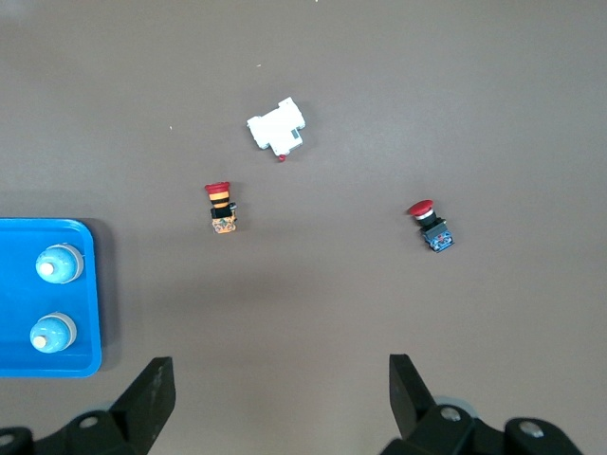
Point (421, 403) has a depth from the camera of eleven centimetres.
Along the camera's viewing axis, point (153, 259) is sixty centimetres out.
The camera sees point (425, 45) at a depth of fifty-five centimetres.
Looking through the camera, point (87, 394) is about sixty-four centimetres away.
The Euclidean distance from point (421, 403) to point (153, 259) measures fifty-seven centimetres.
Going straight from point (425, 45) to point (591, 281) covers forty-six centimetres.
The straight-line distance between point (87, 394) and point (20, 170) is forty centimetres.
